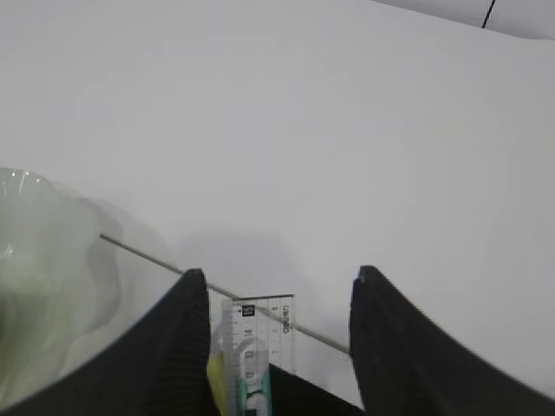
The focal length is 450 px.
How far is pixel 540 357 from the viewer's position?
31.7 cm

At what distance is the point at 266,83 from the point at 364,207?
21.7 cm

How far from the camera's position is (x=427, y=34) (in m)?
0.634

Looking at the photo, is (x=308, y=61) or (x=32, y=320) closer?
(x=32, y=320)

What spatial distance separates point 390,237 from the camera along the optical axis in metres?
0.383

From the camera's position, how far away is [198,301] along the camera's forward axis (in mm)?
103

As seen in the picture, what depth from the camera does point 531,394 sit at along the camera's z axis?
0.066 m

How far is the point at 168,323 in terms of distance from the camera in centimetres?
8.9

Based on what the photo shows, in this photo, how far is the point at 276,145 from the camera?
0.458m

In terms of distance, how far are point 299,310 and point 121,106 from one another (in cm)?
30.3

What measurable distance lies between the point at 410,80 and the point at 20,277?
46.4 cm

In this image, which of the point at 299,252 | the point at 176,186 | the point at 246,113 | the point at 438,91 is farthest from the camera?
the point at 438,91

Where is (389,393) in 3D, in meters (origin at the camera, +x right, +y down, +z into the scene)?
(0.022, 0.036, 0.089)

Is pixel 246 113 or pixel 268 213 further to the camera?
pixel 246 113

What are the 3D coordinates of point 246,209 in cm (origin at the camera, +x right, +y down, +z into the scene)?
(-2.7, 0.1, 39.8)

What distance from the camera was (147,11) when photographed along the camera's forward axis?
0.640m

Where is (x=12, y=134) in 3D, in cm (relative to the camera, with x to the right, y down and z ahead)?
(-26.3, -7.3, 45.0)

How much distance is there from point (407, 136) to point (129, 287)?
1.029 ft

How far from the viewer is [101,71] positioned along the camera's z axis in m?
0.532

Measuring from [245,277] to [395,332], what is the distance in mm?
272

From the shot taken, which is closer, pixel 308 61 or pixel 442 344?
pixel 442 344

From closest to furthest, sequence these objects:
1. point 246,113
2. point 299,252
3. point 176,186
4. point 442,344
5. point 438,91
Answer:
point 442,344 → point 299,252 → point 176,186 → point 246,113 → point 438,91

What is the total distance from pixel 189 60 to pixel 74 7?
0.714 ft
